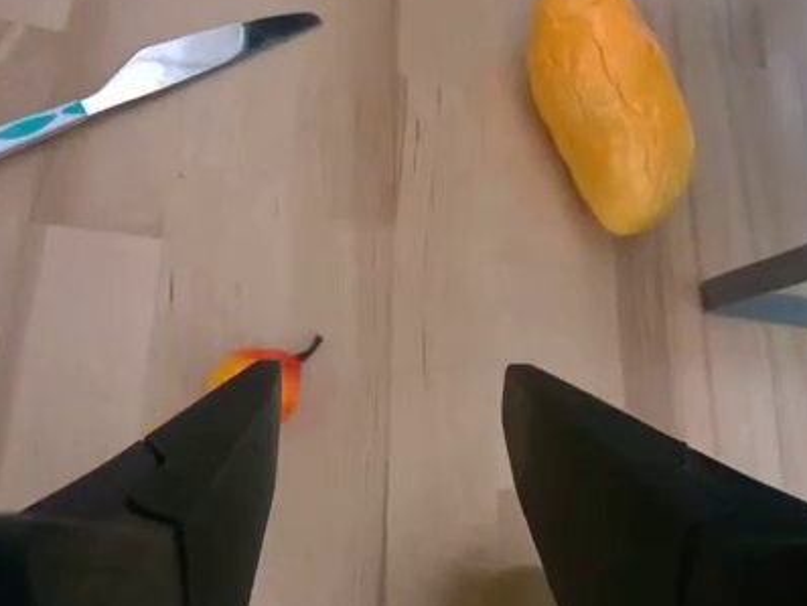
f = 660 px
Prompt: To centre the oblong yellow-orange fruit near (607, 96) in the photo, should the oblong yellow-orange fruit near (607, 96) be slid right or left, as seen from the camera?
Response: Left.

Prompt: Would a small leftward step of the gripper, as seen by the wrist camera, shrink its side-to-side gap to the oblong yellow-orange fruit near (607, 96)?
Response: No.

